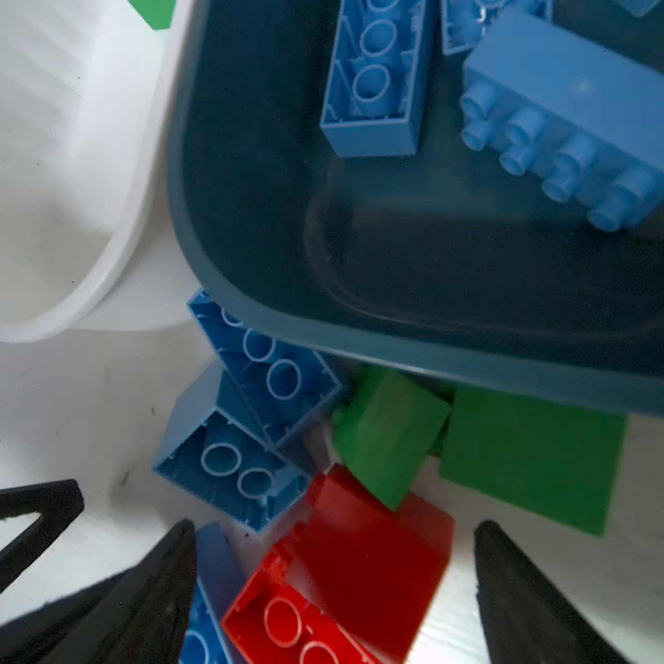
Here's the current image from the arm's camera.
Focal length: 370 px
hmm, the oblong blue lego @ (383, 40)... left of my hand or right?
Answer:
Right
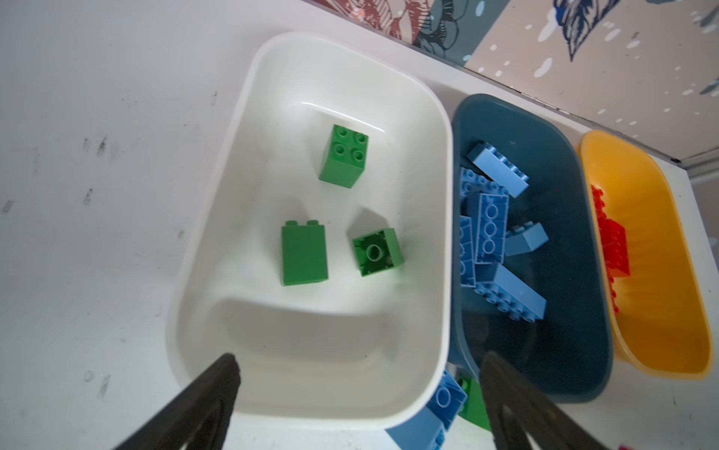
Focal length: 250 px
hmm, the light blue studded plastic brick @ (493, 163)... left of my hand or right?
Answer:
Right
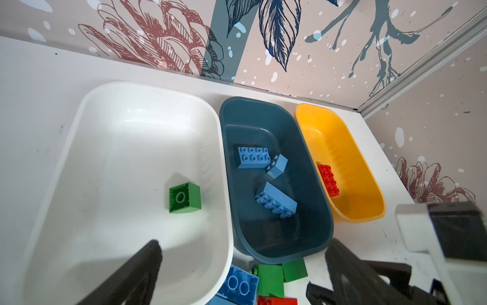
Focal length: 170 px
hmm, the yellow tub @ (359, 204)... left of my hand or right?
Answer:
Right
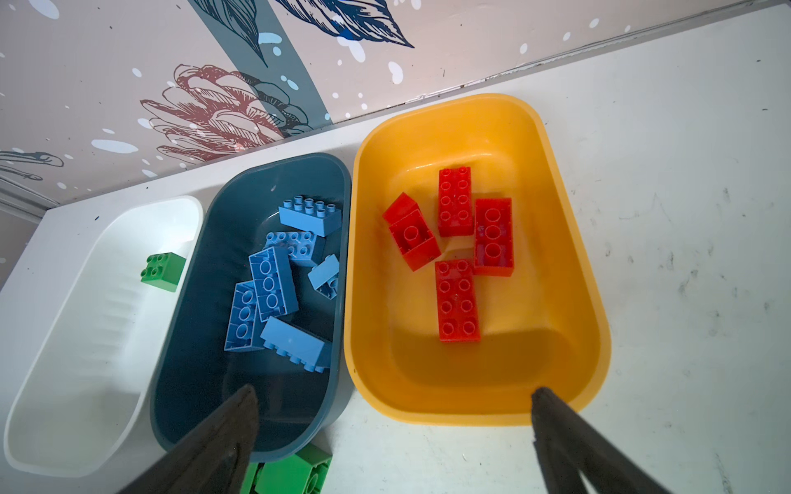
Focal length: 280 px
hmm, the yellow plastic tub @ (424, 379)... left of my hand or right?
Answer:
Right
